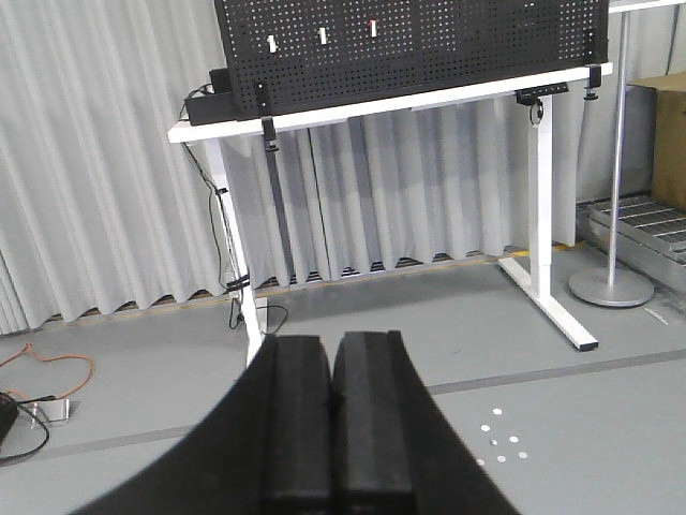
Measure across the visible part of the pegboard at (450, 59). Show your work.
Actual size ≈ 98.1 cm
Edge pixels: (227, 59), (606, 59)
Size in pixels = 606 − 227 = 379 px
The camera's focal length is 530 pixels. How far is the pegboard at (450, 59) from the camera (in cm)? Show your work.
Depth = focal length × actual size / size in pixels = 530 × 98.1 / 379 = 137.2 cm
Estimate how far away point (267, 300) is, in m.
2.231
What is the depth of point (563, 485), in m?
1.200
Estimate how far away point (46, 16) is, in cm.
188.1
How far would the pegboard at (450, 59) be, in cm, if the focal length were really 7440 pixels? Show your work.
Depth = focal length × actual size / size in pixels = 7440 × 98.1 / 379 = 1925.8 cm
